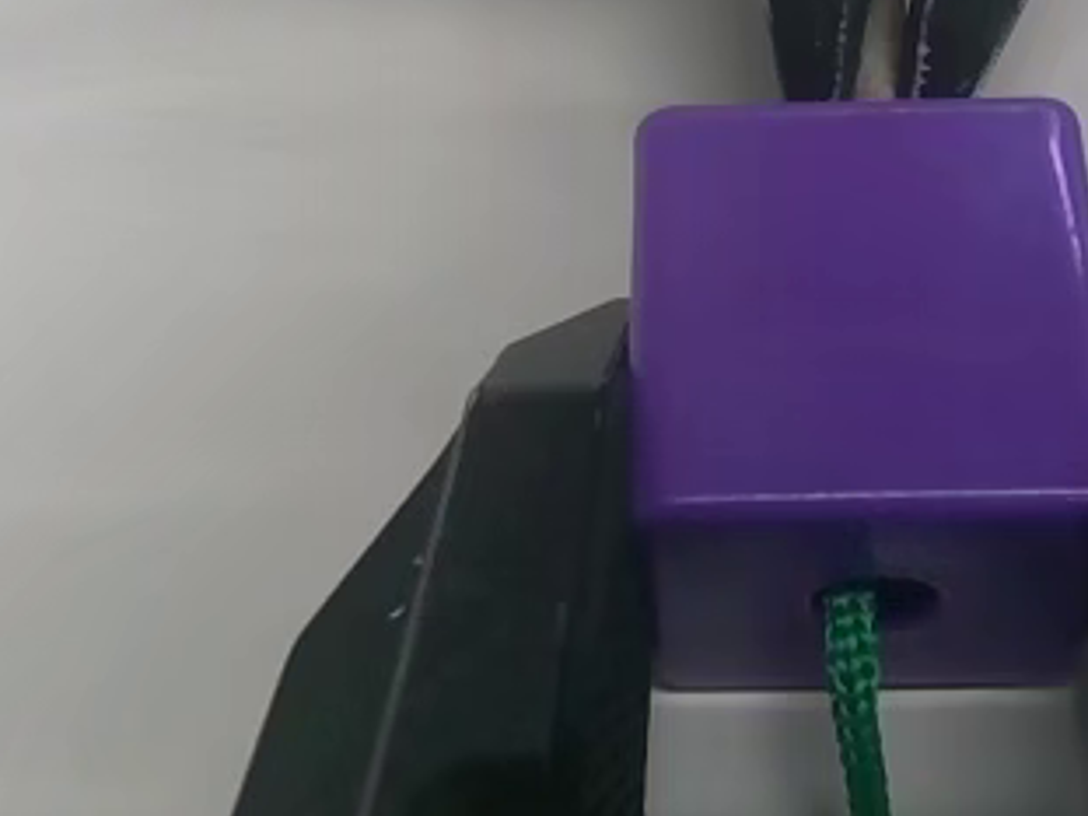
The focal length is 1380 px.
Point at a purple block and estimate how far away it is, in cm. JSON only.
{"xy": [876, 358], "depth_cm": 7.9}
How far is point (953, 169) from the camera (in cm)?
8.6
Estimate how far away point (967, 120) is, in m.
0.088
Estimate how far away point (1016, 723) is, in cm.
9.0
